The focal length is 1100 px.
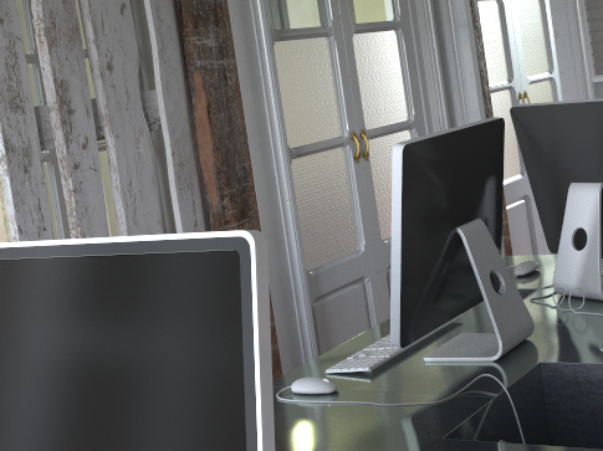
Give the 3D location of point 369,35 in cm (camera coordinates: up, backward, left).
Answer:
(74, -426, -27)

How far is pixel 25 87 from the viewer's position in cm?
287

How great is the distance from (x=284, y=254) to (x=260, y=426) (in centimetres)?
243

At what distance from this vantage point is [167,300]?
1307 millimetres

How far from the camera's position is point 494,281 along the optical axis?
2563 millimetres

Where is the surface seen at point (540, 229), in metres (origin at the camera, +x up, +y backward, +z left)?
(-0.02, -5.44, -1.19)

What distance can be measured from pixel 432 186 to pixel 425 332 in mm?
313

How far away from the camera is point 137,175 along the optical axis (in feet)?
10.5

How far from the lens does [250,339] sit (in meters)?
1.24

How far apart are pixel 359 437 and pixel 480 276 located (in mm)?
504

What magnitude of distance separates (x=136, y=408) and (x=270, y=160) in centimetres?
232

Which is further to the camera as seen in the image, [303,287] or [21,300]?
[303,287]

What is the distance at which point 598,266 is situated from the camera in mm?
2632

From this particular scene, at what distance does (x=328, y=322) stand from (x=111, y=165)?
3.82 ft

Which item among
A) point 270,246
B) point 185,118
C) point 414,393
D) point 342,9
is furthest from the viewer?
point 342,9

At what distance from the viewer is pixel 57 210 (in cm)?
494

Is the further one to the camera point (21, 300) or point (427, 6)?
point (427, 6)

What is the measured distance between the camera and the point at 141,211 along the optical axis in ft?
10.5

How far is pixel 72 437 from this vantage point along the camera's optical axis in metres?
1.40

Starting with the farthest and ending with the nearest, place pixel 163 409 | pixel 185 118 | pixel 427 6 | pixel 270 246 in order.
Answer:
pixel 427 6 > pixel 270 246 > pixel 185 118 > pixel 163 409

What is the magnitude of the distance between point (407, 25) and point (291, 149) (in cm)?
99

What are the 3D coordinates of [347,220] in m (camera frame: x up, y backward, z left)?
(0.02, -4.08, -0.17)

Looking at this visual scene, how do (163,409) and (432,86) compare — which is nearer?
(163,409)
